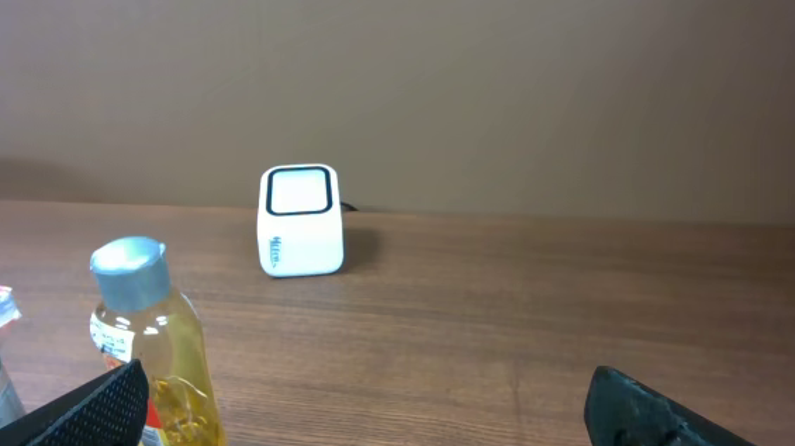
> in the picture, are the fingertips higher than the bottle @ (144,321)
No.
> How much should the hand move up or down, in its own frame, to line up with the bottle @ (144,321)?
Down 0.056 metres.
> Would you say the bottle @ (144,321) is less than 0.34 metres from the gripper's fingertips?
Yes.
